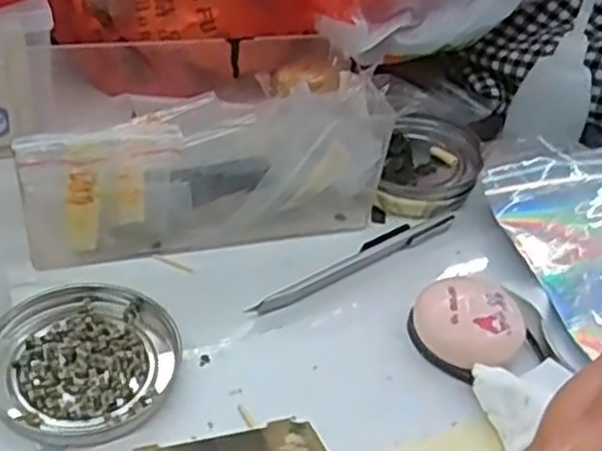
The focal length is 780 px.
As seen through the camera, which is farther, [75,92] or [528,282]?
[75,92]

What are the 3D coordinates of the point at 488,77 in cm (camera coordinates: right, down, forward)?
(12.4, -9.8, 52.2)

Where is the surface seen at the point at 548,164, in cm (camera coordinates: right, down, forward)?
(13.6, -3.4, 43.3)

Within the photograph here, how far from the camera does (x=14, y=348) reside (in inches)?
12.86

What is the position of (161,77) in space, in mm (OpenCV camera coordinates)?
(-85, -90, 475)

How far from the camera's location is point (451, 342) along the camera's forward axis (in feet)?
1.121

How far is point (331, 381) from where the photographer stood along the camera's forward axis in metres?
0.339

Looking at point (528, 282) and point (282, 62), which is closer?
point (528, 282)

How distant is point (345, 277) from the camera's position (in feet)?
1.267

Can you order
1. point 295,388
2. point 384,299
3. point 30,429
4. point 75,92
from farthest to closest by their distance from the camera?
point 75,92 > point 384,299 > point 295,388 > point 30,429

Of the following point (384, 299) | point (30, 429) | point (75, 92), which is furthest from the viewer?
point (75, 92)

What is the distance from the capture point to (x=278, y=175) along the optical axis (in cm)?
38.6

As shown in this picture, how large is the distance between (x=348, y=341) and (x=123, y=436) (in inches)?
4.33

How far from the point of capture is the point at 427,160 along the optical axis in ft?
1.509

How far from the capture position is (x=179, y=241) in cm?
39.1

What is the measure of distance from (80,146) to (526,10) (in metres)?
0.334

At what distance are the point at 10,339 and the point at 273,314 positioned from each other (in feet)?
0.378

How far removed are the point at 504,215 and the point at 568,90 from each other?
0.307 ft

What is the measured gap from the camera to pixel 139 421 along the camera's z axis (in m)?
0.309

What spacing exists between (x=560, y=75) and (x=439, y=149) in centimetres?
8.2

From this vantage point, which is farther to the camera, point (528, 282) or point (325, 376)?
point (528, 282)

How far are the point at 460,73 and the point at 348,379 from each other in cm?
27.5

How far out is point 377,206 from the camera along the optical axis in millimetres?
434
